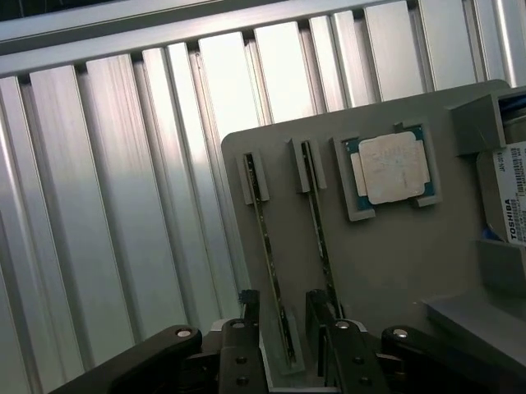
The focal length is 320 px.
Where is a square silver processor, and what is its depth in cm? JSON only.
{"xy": [390, 169], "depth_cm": 20.9}
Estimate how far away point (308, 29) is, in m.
0.234
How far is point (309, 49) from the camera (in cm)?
23.3
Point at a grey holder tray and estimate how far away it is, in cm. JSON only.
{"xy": [387, 271], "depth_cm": 22.3}
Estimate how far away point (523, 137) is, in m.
0.176
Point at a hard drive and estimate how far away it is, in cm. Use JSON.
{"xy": [514, 205], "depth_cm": 19.2}
